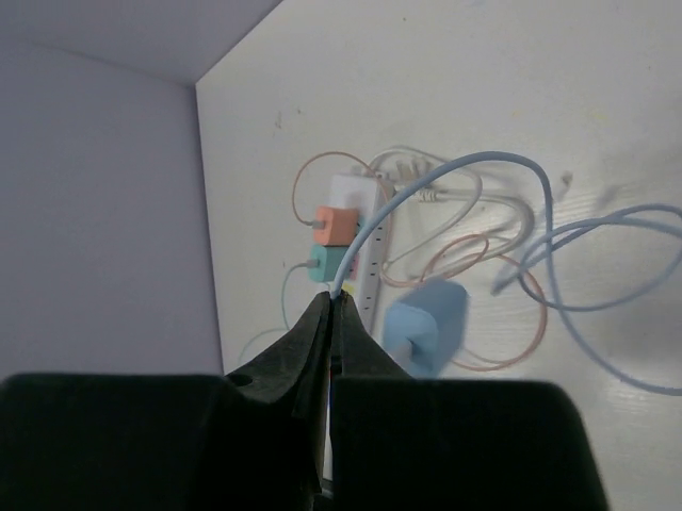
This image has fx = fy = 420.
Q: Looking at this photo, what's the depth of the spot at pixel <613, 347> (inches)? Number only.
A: 13.1
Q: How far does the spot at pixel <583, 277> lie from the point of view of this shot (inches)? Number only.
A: 13.7
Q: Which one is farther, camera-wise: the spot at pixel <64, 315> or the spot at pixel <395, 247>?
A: spot at pixel <64, 315>
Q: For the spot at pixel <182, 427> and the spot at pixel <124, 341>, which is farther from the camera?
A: spot at pixel <124, 341>
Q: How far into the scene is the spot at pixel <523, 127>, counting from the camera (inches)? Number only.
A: 14.9
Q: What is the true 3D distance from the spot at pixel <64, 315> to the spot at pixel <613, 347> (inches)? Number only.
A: 27.4
